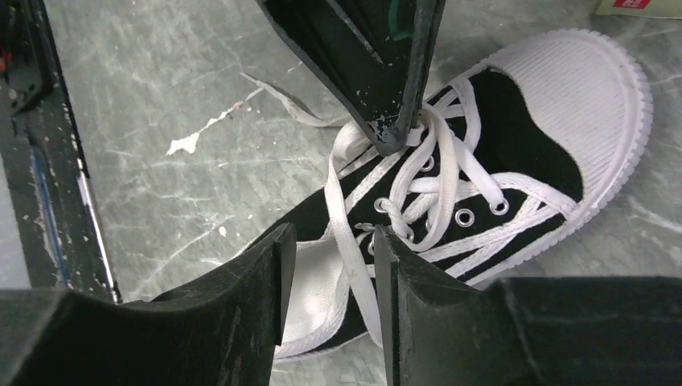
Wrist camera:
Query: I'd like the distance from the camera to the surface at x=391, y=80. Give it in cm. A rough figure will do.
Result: Somewhere near 14cm.
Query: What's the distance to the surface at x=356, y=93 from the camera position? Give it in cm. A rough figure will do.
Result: Estimated at 14cm.
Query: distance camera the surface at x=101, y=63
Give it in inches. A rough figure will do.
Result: The surface at x=101, y=63 sits about 13in away.
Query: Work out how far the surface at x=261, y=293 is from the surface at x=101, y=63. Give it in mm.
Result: Looks like 348mm.
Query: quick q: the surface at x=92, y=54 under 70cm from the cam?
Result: Yes.
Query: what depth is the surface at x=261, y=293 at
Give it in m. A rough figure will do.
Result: About 0.11m.
